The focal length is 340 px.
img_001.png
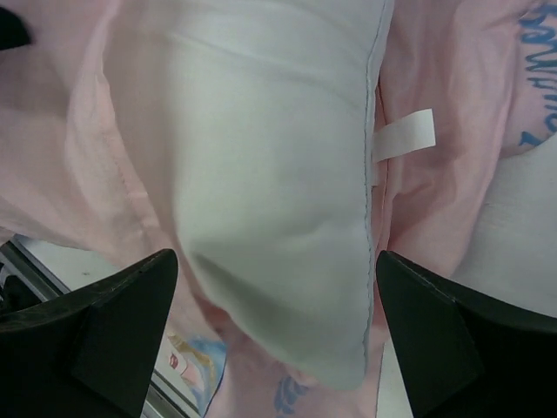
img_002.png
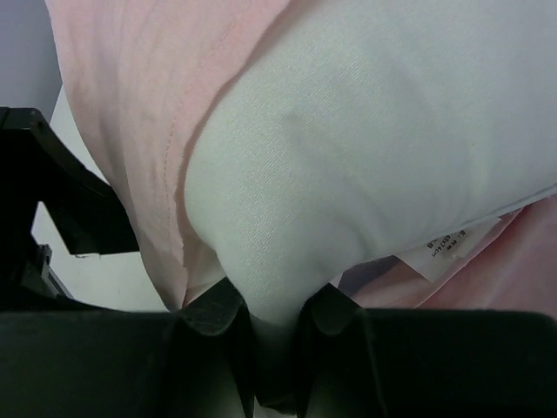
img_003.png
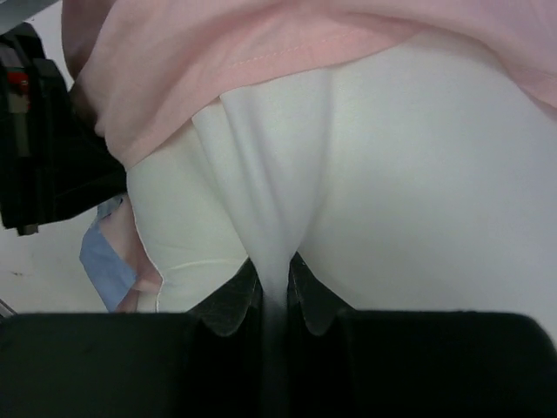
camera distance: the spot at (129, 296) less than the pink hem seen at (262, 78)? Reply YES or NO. NO
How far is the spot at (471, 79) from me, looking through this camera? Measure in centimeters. 17.8
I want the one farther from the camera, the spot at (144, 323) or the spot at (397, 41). spot at (397, 41)
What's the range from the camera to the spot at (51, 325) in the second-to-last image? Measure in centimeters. 3.4
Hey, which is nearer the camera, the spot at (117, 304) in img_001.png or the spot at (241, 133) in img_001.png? spot at (117, 304) in img_001.png
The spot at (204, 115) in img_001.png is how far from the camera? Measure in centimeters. 16.1
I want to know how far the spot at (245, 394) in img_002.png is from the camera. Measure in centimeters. 8.0
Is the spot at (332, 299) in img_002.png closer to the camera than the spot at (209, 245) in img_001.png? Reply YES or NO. YES
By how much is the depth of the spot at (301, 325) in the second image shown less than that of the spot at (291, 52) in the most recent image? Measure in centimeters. 9.1
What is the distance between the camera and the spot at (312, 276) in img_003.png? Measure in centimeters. 10.9
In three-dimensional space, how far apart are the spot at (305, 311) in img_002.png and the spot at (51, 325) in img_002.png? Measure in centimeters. 6.0
